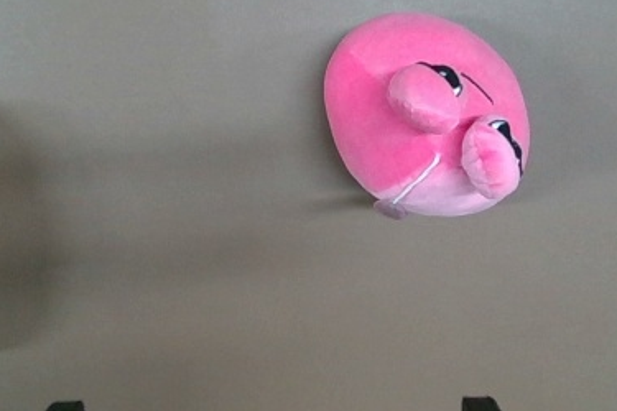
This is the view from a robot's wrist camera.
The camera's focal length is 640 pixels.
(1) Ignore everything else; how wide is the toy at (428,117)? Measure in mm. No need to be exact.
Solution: 158 mm
